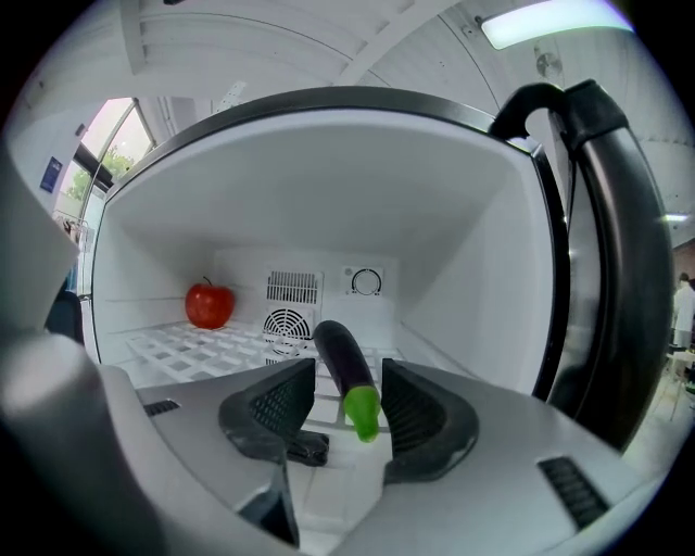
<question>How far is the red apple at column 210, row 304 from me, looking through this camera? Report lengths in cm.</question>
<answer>20.6</answer>
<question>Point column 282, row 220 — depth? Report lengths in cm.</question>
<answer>14.5</answer>
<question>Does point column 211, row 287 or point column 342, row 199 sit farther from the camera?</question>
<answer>point column 211, row 287</answer>
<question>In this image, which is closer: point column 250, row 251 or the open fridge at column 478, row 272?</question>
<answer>open fridge at column 478, row 272</answer>
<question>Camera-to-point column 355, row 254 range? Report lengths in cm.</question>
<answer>25.2</answer>
